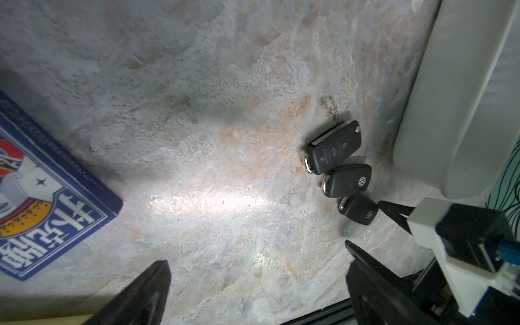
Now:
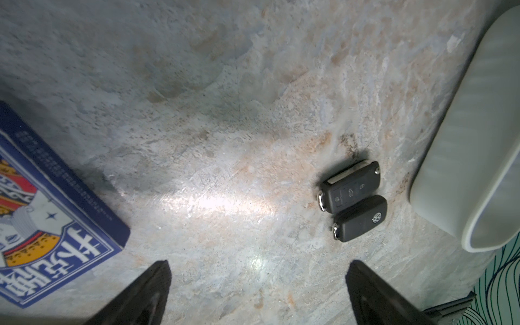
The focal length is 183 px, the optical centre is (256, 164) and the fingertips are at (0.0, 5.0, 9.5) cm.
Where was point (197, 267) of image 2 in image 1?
[193, 237]
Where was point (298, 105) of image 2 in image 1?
[275, 68]
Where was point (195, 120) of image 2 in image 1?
[175, 86]
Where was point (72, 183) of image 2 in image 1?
[59, 152]
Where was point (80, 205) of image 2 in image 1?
[69, 171]
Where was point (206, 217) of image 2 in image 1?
[197, 185]
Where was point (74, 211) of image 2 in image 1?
[64, 176]
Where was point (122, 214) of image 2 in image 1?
[112, 186]
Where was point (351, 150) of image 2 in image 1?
[331, 113]
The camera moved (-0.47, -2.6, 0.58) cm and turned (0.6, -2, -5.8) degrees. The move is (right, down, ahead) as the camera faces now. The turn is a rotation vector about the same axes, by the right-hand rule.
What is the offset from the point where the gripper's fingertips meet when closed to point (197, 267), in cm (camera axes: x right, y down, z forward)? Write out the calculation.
Match in image 1: (193, 237)
Lens distortion: small
Corrected for the turn = (193, 237) rotated by (-0.6, 2, 5.8) degrees = (193, 232)
Shift in y = 232 − 267 = -35 px
Pixels from centre = 232 − 164 = 68 px
Depth = (focal length × move down − pixels from centre × move ahead) ÷ shift = (183 × (-2.6) − 68 × 0.58) ÷ (-35) = (-475.8 − 39.44) ÷ (-35) = -515.24 ÷ (-35) = 14.7 cm
Right of the camera ≈ -4.8 cm
Down from the camera ≈ 7.7 cm
Offset = (right, down, depth) − fingertips = (-4.8, 7.7, 14.7) − (0.0, 5.0, 9.5) = (-4.8, 2.7, 5.2) cm
Would the fingertips close on that exact spot? no
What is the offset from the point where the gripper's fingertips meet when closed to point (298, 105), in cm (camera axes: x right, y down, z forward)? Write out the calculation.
Match in image 1: (275, 68)
Lens distortion: small
Corrected for the turn = (275, 68) rotated by (-0.6, 2, 5.8) degrees = (291, 73)
Shift in y = 73 − 105 = -32 px
Pixels from centre = 73 − 164 = -91 px
Depth = (focal length × move down − pixels from centre × move ahead) ÷ shift = (183 × (-2.6) − (-91) × 0.58) ÷ (-32) = (-475.8 − (-52.78)) ÷ (-32) = -423.02 ÷ (-32) = 13.2 cm
Right of the camera ≈ 3.0 cm
Down from the camera ≈ -4.0 cm
Offset = (right, down, depth) − fingertips = (3.0, -4.0, 13.2) − (0.0, 5.0, 9.5) = (3.0, -9.0, 3.7) cm
Would the fingertips close on that exact spot? no
